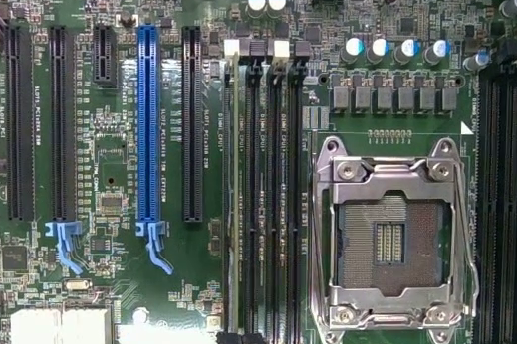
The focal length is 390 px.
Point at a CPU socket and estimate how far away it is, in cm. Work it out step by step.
Location: (392, 244)
Opposite edges: (393, 157), (393, 328)
Size in pixels = 328 - 157 = 171 px
Physical size ≈ 8.3 cm
Distance from the camera = focal length × physical size / size in pixels = 390 × 8.3 / 171 = 18.9 cm
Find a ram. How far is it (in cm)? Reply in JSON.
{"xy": [231, 182], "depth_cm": 19.1}
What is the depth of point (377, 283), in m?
0.19
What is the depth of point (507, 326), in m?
0.19
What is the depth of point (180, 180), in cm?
19.1
